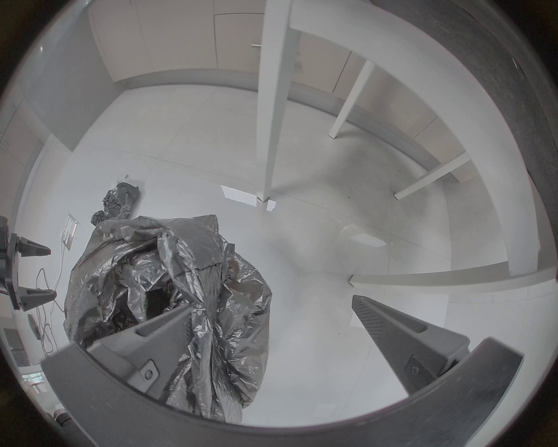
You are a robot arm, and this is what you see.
[request] what depth is the spot at (210, 187) at
Answer in millimetres. Reply in plain English.
[reply] Looks like 381 mm.
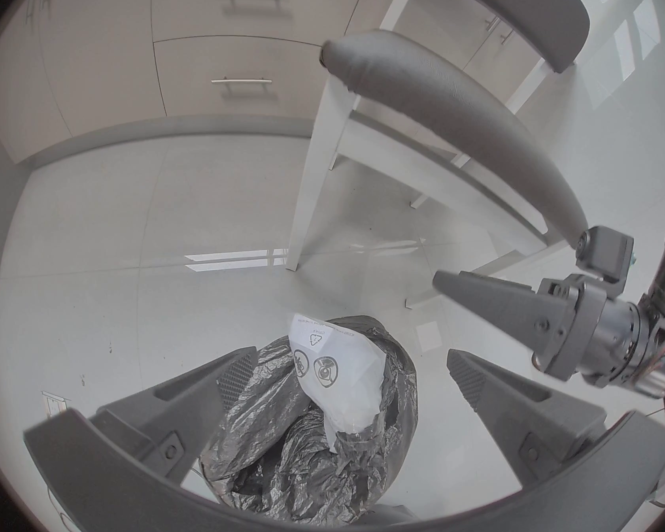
[request] what depth is the spot at (476, 322) at
Answer in millimetres. Reply in plain English.
[reply] Looks like 602 mm.
